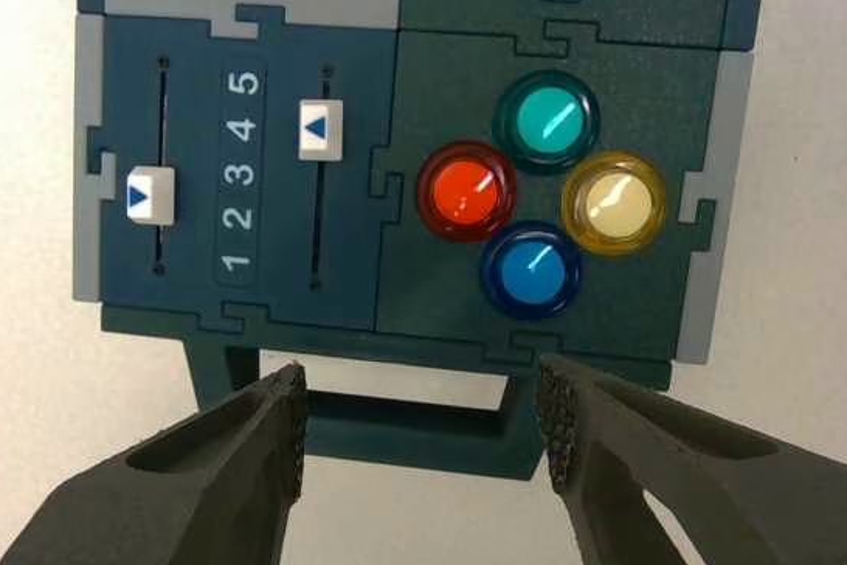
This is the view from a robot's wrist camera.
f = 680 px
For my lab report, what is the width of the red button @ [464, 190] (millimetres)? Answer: about 31 millimeters
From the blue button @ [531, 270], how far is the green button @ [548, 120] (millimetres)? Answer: about 46 millimeters
